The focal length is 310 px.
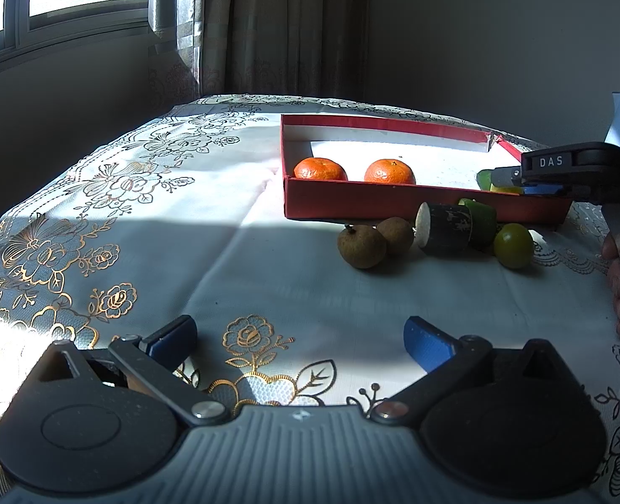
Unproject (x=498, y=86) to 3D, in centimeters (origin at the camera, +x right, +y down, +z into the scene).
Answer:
(77.7, -66.6, 98.0)

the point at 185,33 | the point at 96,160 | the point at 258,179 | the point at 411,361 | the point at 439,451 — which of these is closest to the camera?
the point at 439,451

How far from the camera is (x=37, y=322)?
132mm

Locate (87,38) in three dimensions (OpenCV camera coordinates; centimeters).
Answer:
(-52.8, -50.8, 47.0)

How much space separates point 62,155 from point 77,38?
11.54 inches

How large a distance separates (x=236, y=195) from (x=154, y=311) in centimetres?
13.6

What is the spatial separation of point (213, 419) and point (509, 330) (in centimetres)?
17.0

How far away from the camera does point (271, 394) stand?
12.4cm

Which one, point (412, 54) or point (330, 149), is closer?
point (330, 149)

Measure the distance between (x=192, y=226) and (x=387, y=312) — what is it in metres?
0.151

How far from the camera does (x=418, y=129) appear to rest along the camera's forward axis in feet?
1.253

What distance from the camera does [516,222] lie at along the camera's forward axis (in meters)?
0.258

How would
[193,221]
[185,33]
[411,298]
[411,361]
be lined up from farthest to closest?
[185,33], [193,221], [411,298], [411,361]

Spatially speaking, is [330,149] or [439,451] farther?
[330,149]

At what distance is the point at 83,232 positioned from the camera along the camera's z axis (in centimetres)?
20.6

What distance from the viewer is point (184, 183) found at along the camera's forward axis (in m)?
0.275

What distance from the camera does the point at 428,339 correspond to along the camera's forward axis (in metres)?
0.113

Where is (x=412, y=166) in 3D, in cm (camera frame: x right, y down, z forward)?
(11.7, -9.6, 33.4)

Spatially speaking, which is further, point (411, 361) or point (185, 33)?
point (185, 33)

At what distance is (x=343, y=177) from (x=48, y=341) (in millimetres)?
230

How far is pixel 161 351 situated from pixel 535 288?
0.240 meters

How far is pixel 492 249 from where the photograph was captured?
224mm

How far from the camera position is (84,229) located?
211 millimetres
